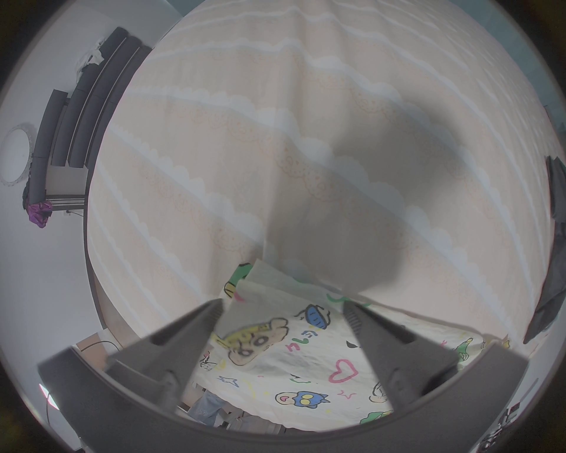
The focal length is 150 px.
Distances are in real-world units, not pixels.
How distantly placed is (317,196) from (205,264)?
10.7 cm

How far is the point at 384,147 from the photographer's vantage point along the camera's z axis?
3.37 inches

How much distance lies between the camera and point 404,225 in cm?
8.8

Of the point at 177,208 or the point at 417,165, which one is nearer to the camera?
the point at 417,165

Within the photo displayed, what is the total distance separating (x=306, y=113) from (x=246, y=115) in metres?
0.047

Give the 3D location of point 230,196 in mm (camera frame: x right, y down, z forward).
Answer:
(-39, -22, 111)

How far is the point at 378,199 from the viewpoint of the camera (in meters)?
0.090

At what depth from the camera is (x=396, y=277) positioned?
0.302ft

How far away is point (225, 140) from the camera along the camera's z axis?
0.108 metres

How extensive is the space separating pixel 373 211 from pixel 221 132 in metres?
0.130

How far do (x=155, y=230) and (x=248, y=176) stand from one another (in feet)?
0.393

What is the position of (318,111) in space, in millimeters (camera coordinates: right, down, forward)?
(25, -82, 91)

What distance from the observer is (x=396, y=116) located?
3.16 inches

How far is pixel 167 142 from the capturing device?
0.401ft

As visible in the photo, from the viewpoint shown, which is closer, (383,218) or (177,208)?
(383,218)

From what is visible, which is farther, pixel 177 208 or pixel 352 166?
pixel 177 208

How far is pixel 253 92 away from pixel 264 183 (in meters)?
0.080

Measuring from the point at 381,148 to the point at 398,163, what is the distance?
0.61 inches

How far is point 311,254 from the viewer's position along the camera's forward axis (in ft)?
0.337

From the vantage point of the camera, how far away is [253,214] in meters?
0.108

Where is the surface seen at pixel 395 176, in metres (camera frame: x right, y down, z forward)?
(0.077, -0.034, 0.086)
